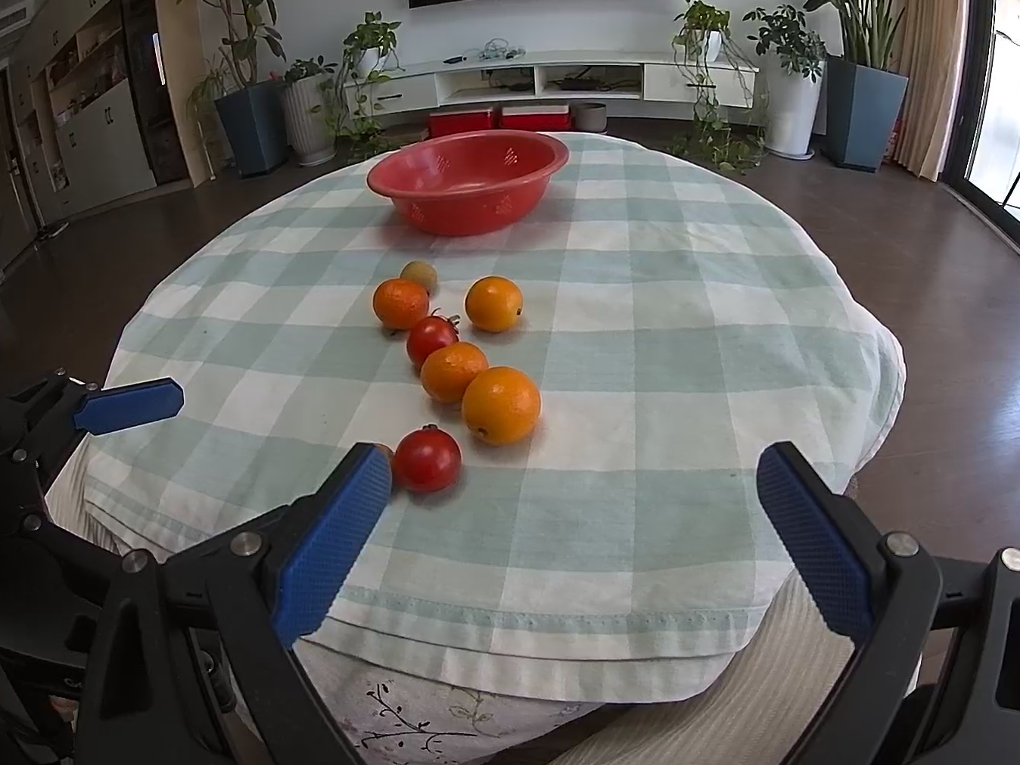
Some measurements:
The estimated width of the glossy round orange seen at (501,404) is 3.8 centimeters.
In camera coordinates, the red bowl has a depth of 48.3 centimeters.
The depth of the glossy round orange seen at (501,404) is 21.8 centimeters.
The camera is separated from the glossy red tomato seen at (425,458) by 19.7 centimeters.
